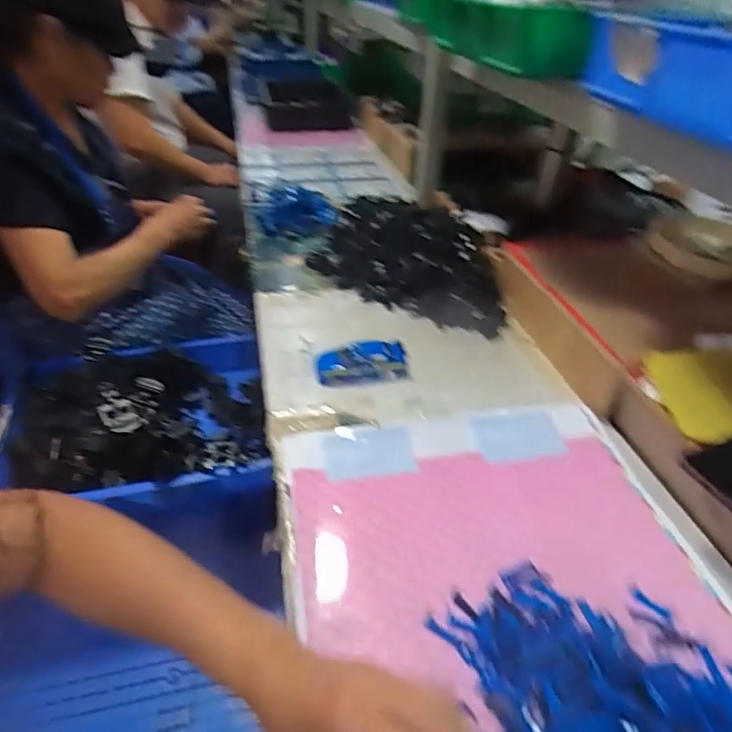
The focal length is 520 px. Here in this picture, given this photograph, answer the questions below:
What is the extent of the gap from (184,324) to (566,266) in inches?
31.40

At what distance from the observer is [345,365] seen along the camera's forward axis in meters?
0.743

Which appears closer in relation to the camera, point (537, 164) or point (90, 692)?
point (90, 692)

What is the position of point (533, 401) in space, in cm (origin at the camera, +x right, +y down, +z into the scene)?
(22.6, 4.8, 70.6)

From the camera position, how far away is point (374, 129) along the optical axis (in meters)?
1.747

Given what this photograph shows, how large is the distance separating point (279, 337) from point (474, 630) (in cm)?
52.1

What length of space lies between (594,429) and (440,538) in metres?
0.266

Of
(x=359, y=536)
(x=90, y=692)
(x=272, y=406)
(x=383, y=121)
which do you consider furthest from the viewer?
(x=383, y=121)

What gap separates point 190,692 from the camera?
2.737 feet

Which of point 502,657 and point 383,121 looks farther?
point 383,121

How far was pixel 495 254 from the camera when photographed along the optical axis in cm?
94.3

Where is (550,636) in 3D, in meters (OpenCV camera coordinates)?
(0.161, 0.236, 0.456)

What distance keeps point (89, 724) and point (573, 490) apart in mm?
794

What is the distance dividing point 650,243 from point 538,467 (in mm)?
500

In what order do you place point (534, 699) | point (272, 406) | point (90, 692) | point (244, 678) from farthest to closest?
point (90, 692) → point (272, 406) → point (534, 699) → point (244, 678)

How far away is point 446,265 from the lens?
951mm

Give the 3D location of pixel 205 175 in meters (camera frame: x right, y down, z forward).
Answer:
(-0.552, -0.653, 1.793)

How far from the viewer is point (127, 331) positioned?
1.091m

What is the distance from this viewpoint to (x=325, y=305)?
3.049 ft

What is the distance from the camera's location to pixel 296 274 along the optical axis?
993 mm

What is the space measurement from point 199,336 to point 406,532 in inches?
30.10

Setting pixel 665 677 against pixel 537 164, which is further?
pixel 537 164

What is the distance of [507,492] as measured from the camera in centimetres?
59.7
